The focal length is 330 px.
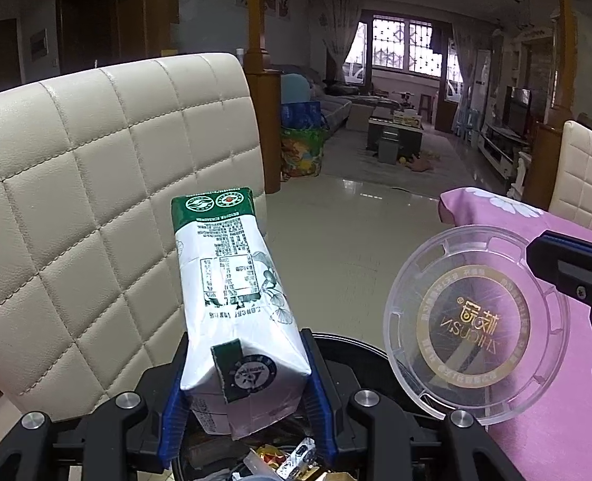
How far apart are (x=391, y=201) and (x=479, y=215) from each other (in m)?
1.943

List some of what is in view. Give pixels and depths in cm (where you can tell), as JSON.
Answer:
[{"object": "lid", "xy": [476, 326]}, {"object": "black trash bin", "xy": [347, 343], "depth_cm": 30.1}]

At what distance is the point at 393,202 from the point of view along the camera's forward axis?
2.323 meters

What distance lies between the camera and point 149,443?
0.186 feet

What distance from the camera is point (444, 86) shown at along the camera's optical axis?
477.3cm

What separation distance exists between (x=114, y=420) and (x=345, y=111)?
449.1 cm

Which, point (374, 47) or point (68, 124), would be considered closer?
point (68, 124)

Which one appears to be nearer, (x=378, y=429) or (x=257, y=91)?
(x=378, y=429)

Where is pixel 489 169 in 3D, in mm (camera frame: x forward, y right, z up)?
(3434, 2424, 890)

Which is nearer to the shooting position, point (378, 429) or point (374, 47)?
point (378, 429)

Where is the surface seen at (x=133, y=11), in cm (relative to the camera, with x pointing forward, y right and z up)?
(170.4, -109.2, 170.1)

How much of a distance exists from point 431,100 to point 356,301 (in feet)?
16.445

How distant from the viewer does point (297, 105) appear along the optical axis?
2.401m

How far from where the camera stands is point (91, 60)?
2317 mm

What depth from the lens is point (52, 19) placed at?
1.924m

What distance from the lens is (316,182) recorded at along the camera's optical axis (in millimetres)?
2531

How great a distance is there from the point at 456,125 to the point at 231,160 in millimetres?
5652

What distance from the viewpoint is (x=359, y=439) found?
65 mm
